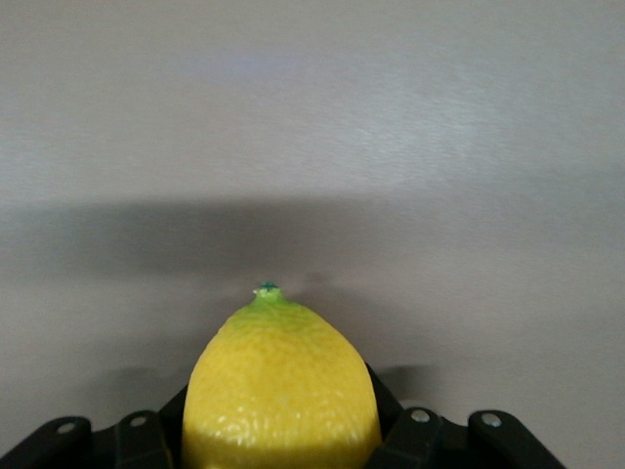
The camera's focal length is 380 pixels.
yellow lemon position in the image ... (x=280, y=390)
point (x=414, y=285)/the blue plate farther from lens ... No blue plate in this image.
